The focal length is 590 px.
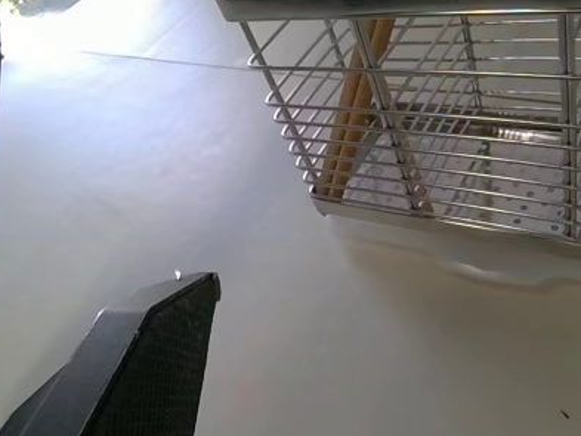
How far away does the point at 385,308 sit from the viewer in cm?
28.6

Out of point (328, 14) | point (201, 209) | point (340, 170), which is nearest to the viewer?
point (328, 14)

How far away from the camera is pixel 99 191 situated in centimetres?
46.4

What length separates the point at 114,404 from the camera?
6.4 centimetres

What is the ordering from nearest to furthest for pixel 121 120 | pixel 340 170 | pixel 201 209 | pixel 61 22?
pixel 340 170
pixel 201 209
pixel 121 120
pixel 61 22

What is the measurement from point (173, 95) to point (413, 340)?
359 millimetres

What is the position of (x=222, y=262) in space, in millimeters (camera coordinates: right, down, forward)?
(-40, 27, 355)

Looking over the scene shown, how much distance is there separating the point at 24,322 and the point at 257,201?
0.558 ft

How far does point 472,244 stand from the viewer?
0.958ft

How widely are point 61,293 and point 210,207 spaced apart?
112mm

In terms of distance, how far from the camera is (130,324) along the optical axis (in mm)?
75

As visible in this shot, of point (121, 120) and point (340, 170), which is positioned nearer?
point (340, 170)

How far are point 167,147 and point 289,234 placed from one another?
17.1cm

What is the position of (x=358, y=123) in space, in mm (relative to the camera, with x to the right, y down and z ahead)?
(34, -46, 288)

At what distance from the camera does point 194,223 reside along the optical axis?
0.394m

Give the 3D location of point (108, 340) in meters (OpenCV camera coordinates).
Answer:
(-0.022, 0.015, 0.073)

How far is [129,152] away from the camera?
0.493 metres

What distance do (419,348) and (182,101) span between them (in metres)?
0.345

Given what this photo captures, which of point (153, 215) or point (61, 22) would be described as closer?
point (153, 215)

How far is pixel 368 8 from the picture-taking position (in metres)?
0.207

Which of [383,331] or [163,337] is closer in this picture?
[163,337]

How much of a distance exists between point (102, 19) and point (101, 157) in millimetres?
328

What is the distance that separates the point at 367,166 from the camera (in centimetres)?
32.2
